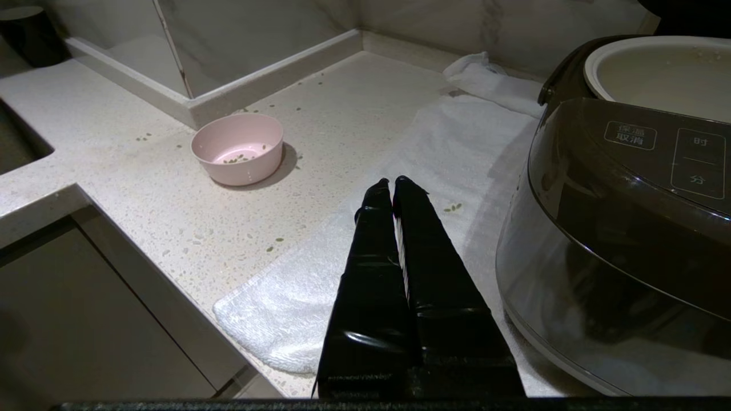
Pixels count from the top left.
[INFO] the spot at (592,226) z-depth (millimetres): 184
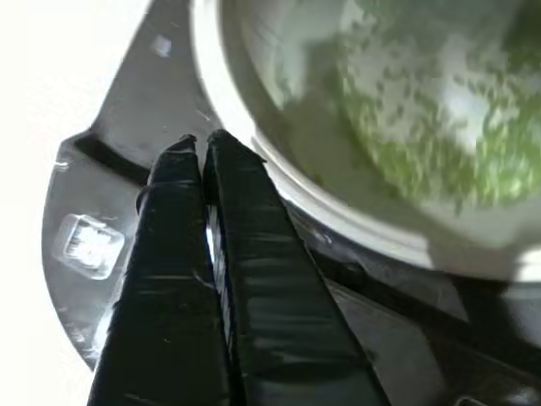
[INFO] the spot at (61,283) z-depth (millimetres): 226
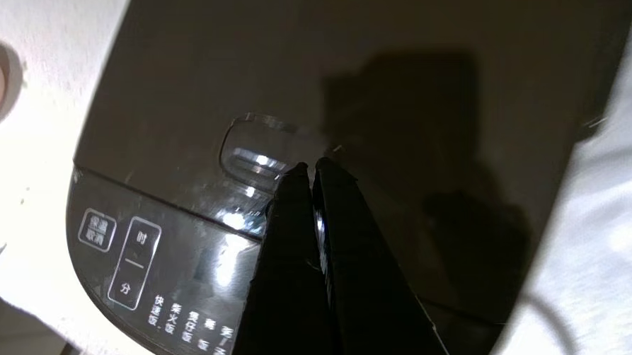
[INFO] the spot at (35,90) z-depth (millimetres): 517
